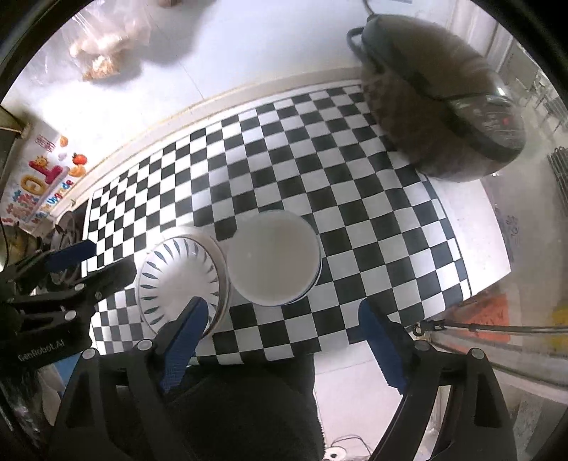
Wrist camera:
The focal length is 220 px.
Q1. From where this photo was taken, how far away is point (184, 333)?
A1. 8.2 centimeters.

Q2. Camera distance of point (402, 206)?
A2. 30.9 centimeters.

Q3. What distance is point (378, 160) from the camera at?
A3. 33.7 centimeters.

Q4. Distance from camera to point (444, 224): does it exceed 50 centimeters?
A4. No.

